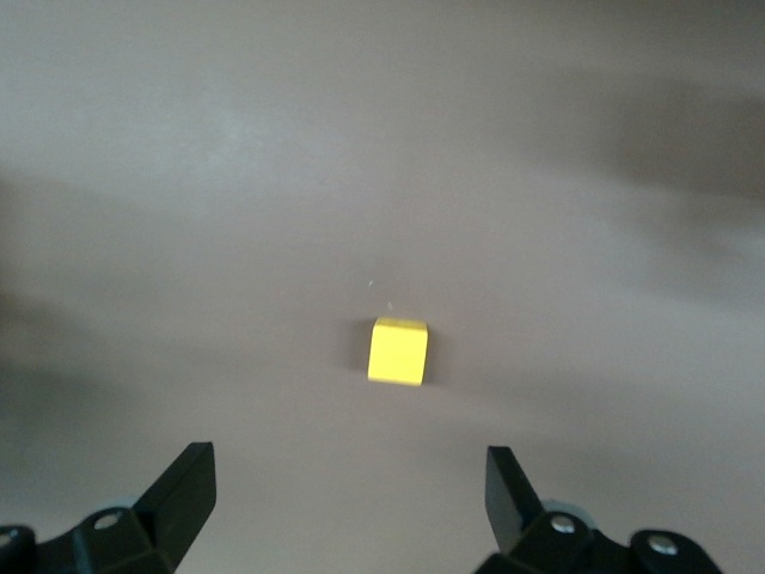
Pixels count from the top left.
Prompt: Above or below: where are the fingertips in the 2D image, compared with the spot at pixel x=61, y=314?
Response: Below

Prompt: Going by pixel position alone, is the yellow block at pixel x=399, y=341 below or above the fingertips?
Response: Above

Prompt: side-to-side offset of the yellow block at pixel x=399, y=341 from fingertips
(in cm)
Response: Right by 2.6 centimetres

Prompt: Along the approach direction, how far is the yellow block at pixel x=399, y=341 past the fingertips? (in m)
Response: About 0.248 metres

